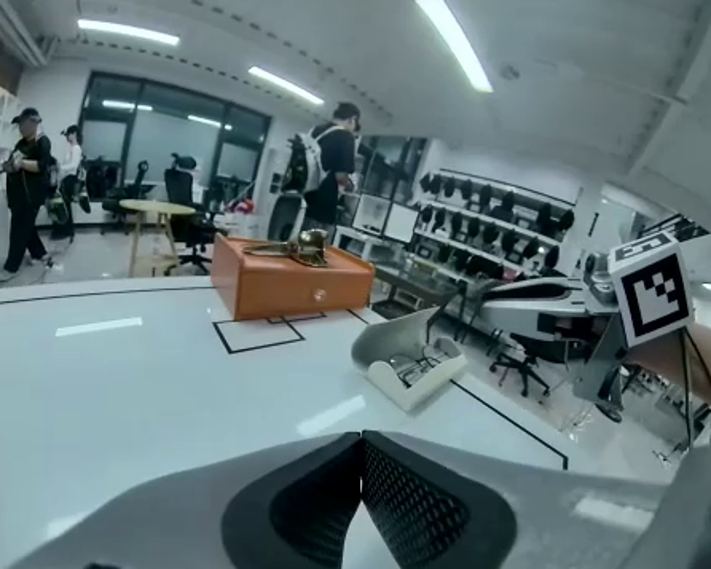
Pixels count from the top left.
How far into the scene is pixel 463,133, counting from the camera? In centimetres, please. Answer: around 334.7 cm
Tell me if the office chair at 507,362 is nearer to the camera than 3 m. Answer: yes
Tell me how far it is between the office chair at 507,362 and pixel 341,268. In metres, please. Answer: around 2.396 m
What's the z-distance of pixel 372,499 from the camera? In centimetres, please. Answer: around 7.1 cm
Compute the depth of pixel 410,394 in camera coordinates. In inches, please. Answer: around 8.5 in
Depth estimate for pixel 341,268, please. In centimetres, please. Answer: around 40.5 cm
